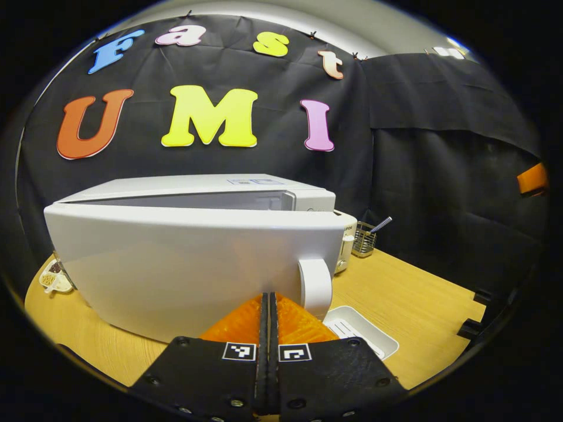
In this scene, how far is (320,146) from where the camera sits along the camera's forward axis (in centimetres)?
78.3

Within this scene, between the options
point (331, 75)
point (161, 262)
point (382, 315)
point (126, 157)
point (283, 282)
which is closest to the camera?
point (161, 262)

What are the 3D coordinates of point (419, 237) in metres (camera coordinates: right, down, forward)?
(0.776, 0.165, 0.834)

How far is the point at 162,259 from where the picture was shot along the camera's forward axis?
0.107 m

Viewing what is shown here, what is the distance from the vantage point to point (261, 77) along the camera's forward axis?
599mm

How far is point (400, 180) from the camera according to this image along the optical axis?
830mm

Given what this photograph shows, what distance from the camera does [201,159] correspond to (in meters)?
0.577

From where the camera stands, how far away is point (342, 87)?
76.2 centimetres

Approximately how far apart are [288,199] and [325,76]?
37.49 inches

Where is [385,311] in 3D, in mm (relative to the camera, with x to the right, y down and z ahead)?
(218, 235, 292)

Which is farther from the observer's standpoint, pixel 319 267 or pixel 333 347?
pixel 319 267

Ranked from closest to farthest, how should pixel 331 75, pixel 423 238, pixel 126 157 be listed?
pixel 126 157
pixel 331 75
pixel 423 238

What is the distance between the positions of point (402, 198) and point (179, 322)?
1034 mm

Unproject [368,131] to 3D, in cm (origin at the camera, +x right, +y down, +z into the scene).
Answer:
(48.5, -50.4, 88.1)

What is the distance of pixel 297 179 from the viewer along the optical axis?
767 millimetres

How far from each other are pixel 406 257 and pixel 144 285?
113.4cm

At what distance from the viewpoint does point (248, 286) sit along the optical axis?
0.127 metres

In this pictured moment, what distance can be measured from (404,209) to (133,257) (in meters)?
1.053

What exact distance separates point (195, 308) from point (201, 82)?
77.2 centimetres

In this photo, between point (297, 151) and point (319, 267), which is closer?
point (319, 267)

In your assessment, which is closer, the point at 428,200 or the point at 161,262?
the point at 161,262

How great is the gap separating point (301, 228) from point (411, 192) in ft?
3.198

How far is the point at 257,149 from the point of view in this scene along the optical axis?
671 millimetres
